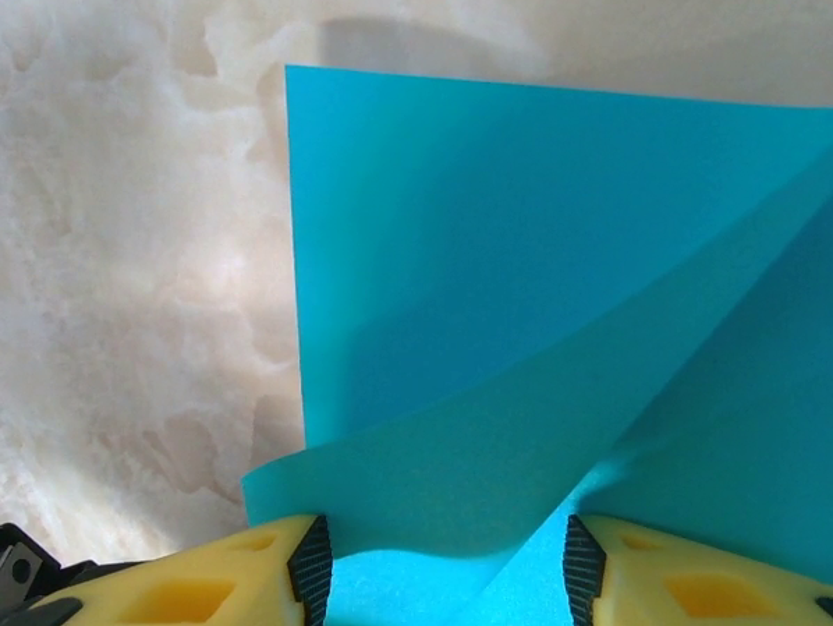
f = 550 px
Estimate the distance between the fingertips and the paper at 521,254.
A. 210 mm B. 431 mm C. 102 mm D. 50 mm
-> D
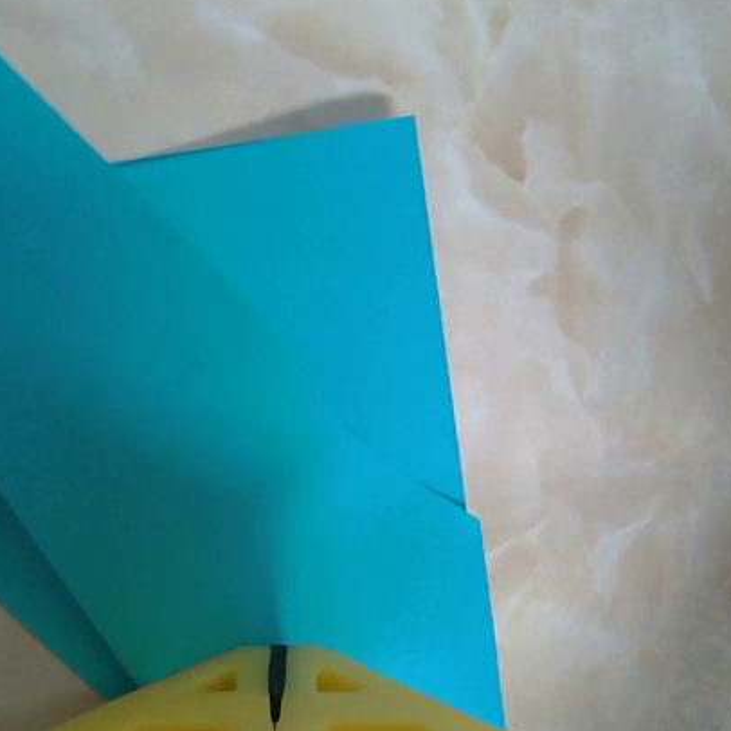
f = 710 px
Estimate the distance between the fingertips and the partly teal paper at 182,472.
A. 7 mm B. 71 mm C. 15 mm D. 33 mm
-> D
